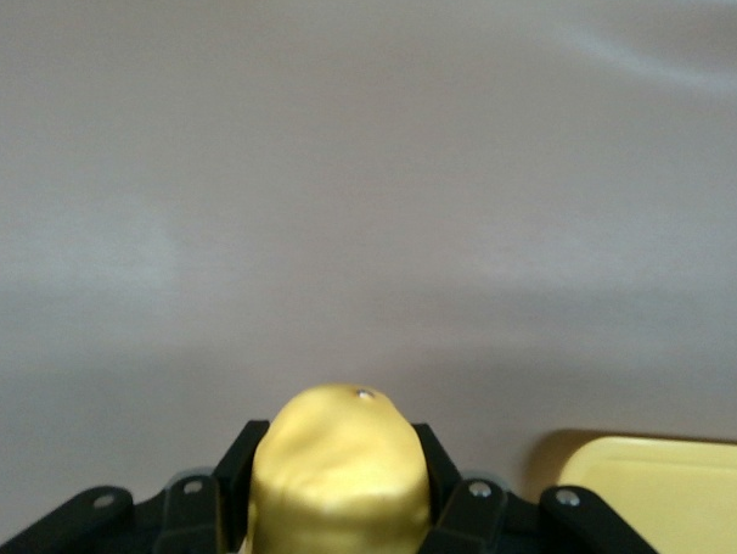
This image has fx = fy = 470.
What's the distance from my viewpoint to the tray at (675, 501), in inches? No need to be exact. Answer in a sentence.
Answer:
The camera is 13 inches from the tray at (675, 501).
Give me the range from the camera to the potato at (333, 470). Give it in inches. No need to be exact. Tell me briefly.
Answer:
Close to 5 inches.
Distance of the point at (401, 311) relative to the point at (15, 240), in inches? No need to be exact. Tell me briefly.
Answer:
Roughly 11 inches in a straight line.
Let me know the depth of the point at (45, 483). Give it in inches. No need to be exact. Tell me briefly.
Answer:
About 13 inches from the camera.
Tell me how far into the scene the point at (533, 336) sits, measured from the camera. Give it in inches. No need to be exact. Answer in a sentence.
Answer:
Its depth is about 13 inches.
